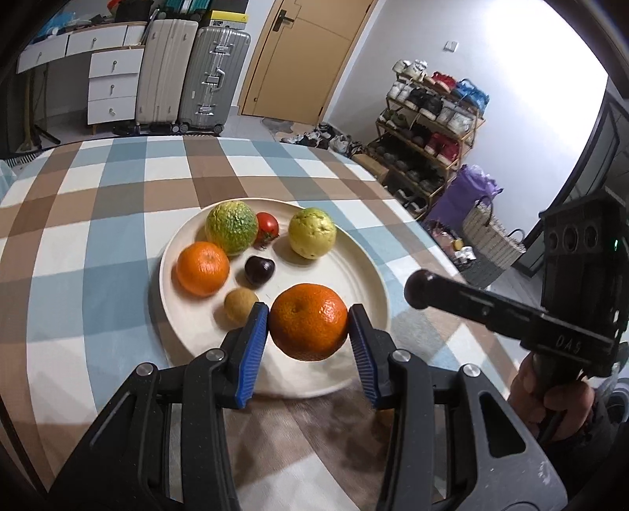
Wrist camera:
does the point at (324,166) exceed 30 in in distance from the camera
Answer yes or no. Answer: no
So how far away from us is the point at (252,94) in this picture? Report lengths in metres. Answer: The depth is 1.850 m.
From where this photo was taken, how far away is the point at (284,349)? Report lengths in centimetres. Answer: The depth is 11.0 cm.
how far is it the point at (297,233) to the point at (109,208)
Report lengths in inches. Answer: 8.4 in or so.
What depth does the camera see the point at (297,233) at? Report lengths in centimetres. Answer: Looks like 22.7 cm.
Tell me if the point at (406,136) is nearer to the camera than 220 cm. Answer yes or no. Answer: yes
